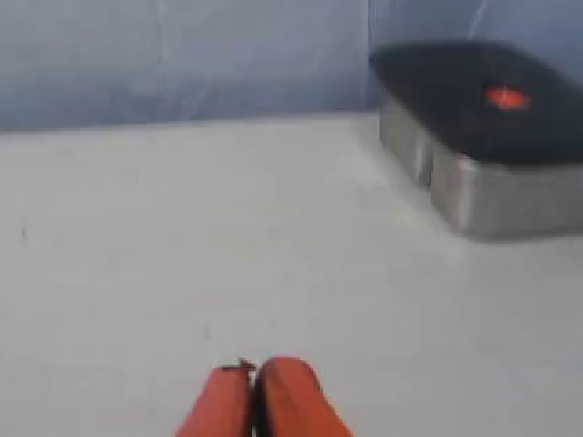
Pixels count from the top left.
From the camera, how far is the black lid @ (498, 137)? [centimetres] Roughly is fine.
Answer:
50 cm from the camera.
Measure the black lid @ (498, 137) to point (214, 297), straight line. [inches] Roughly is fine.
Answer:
Straight line: 9 in.
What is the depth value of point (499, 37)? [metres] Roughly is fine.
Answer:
Depth: 0.76 m.
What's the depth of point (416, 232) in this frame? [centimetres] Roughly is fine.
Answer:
Looks like 52 cm.
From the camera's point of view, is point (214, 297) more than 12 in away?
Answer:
Yes
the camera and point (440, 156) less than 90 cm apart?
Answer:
Yes
